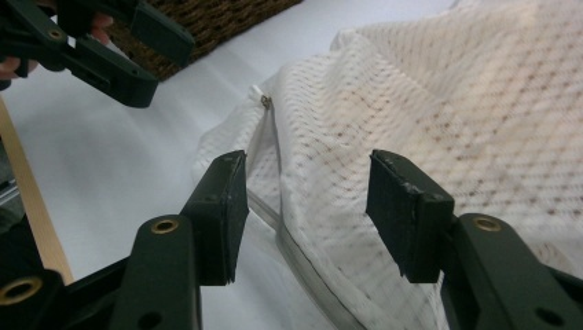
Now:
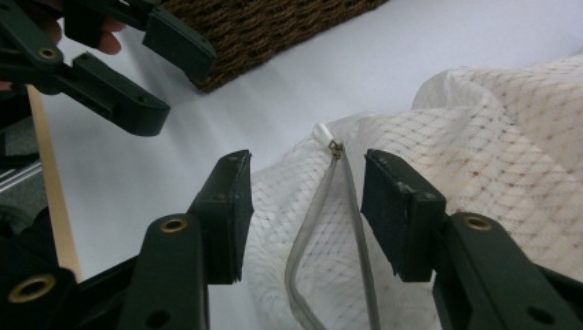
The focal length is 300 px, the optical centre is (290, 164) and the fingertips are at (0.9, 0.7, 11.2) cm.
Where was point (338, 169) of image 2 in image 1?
[269, 118]
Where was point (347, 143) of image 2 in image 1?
[273, 95]
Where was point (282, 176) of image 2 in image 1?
[229, 130]
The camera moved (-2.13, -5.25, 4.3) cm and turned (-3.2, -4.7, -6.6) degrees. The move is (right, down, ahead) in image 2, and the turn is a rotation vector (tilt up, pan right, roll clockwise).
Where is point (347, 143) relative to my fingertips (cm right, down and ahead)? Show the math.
Same point in image 1: (273, 95)
Lens distortion: small
Without the rotation = (273, 95) rotated by (3.2, 4.7, 6.6) degrees = (307, 77)
Parallax in y = 77 - 143 = -66 px
Pixels from centre = 77 - 164 = -87 px
Depth = (focal length · move down - pixels from centre · move ahead) / parallax = (300 · (-5.25) - (-87) · 4.3) / (-66) = (-1575 - (-374.1)) / (-66) = -1200.9 / (-66) = 18.2 cm
Right of the camera = (x - centre x) · depth / focal length = (347 - 290) · 18.2 / 300 = 3.5 cm
Down from the camera = (y - centre y) · depth / focal length = (143 - 164) · 18.2 / 300 = -1.3 cm
Offset = (right, down, depth) - fingertips = (3.5, -1.3, 18.2) - (0.9, 0.7, 11.2) = (2.6, -2.0, 7.0) cm
Is that point where the fingertips would close? no
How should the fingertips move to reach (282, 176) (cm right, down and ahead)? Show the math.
Same point in image 1: (229, 130)
Lens distortion: small
Without the rotation = (229, 130) rotated by (3.2, 4.7, 6.6) degrees = (259, 108)
Parallax in y = 108 - 176 = -68 px
Pixels from centre = 108 - 164 = -56 px
Depth = (focal length · move down - pixels from centre · move ahead) / parallax = (300 · (-5.25) - (-56) · 4.3) / (-68) = (-1575 - (-240.8)) / (-68) = -1334.2 / (-68) = 19.6 cm
Right of the camera = (x - centre x) · depth / focal length = (282 - 290) · 19.6 / 300 = -0.5 cm
Down from the camera = (y - centre y) · depth / focal length = (176 - 164) · 19.6 / 300 = 0.8 cm
Offset = (right, down, depth) - fingertips = (-0.5, 0.8, 19.6) - (0.9, 0.7, 11.2) = (-1.4, 0.1, 8.4) cm
Is that point where the fingertips would close? no
